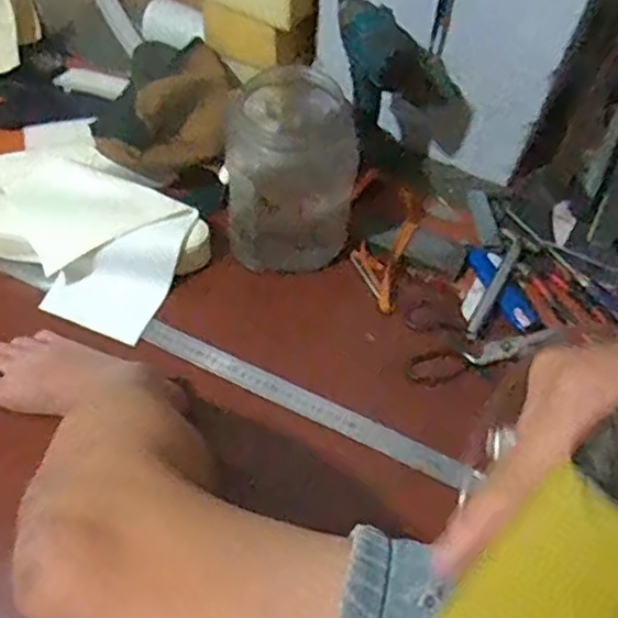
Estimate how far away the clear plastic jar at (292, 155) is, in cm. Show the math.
Edge pixels: (292, 65), (292, 272)
Actual span ≈ 25.1 cm
Span in pixels = 272 - 65 = 207 px
Focal length ≈ 720 px
Depth = focal length × actual span / span in pixels = 720 × 25.1 / 207 = 87.3 cm
